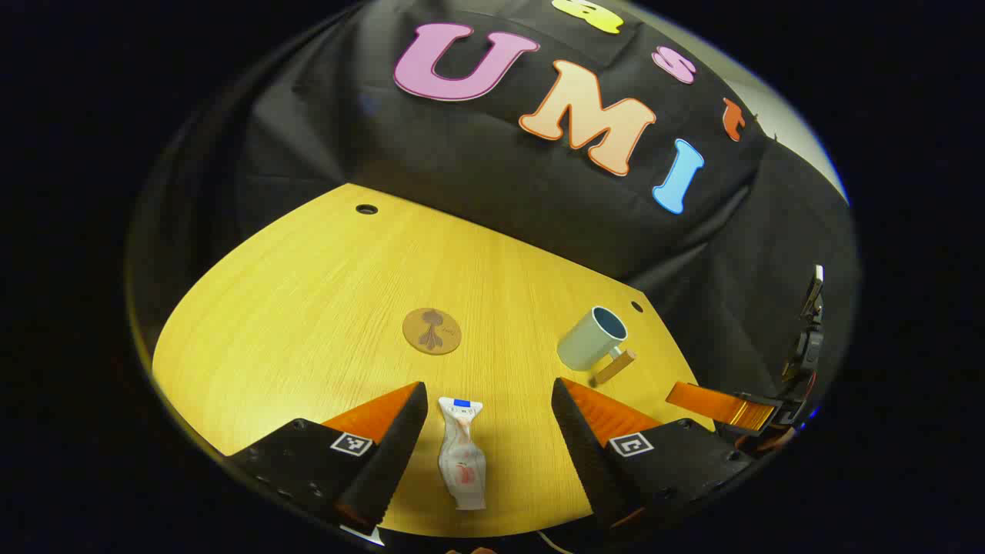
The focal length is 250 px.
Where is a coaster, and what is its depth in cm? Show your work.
Position in the image: (431, 330)
Edges: (402, 331), (461, 331)
Size in pixels = 461 - 402 = 59 px
Real size ≈ 8.0 cm
Distance from the camera = focal length × real size / size in pixels = 250 × 8.0 / 59 = 33.9 cm
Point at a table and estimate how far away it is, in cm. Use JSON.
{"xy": [307, 277], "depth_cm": 28.0}
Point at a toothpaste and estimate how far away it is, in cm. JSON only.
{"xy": [462, 455], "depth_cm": 17.9}
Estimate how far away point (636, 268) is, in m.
0.742
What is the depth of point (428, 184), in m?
0.571
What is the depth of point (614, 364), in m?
0.300
